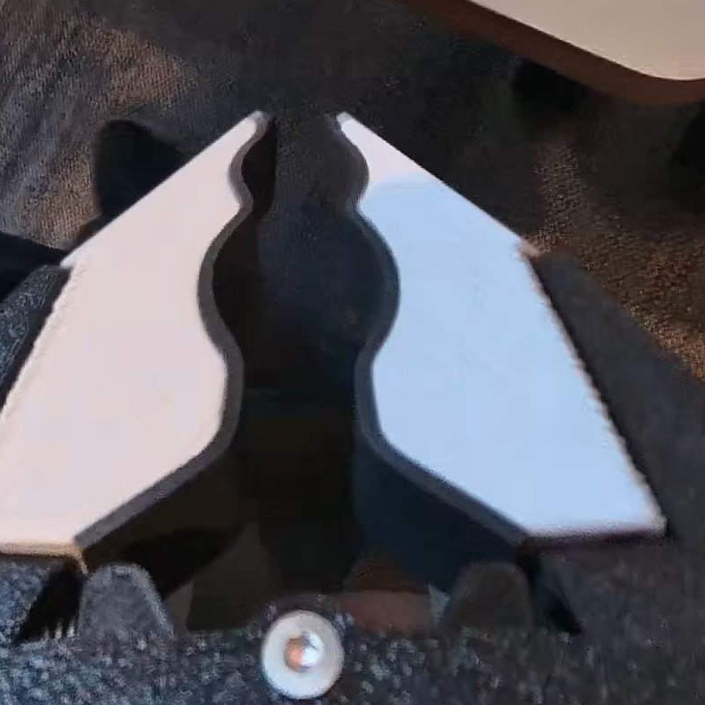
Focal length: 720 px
Give the depth of the spot at (x=368, y=79) relative to the camera. [cm] Just the number.
Answer: 83.7
Give the depth of the spot at (x=698, y=651) relative to the camera. [cm] Just the number.
Answer: 6.4
Give the depth of the spot at (x=86, y=92) relative to the camera. [cm] Just the number.
Answer: 92.7
